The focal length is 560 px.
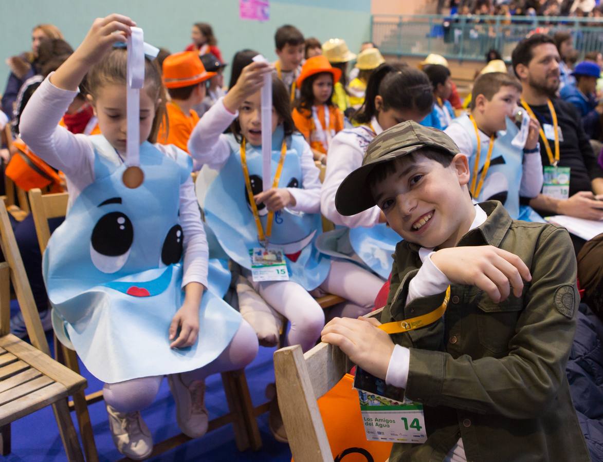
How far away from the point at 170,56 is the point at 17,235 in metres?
1.59

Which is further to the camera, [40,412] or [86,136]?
[40,412]

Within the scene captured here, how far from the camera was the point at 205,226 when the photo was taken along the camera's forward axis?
7.41 ft

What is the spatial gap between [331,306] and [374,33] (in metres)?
12.8

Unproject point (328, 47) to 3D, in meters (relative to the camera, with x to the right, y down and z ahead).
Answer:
(0.29, -1.99, 6.06)

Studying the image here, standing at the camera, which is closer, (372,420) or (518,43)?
(372,420)

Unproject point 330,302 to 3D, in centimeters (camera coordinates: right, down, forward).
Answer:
(11, 28, 216)

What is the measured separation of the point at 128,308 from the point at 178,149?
24.8 inches

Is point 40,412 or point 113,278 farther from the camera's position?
point 40,412

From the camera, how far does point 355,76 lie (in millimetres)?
7426

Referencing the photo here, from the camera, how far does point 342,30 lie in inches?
500

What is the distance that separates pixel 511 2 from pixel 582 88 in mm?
9515

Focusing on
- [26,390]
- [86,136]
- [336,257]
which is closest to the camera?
[26,390]

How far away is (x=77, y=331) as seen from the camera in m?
1.69

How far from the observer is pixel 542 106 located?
3146 millimetres

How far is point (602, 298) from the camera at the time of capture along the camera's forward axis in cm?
163

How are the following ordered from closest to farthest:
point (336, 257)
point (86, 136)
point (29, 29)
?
1. point (86, 136)
2. point (336, 257)
3. point (29, 29)

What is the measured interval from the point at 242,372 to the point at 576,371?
110cm

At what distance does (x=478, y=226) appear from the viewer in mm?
1032

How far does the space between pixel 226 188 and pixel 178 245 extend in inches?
15.3

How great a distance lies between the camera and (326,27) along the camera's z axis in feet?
39.7

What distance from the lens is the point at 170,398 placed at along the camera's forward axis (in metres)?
2.41

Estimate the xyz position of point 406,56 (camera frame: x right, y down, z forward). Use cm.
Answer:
(258, -428, 1373)
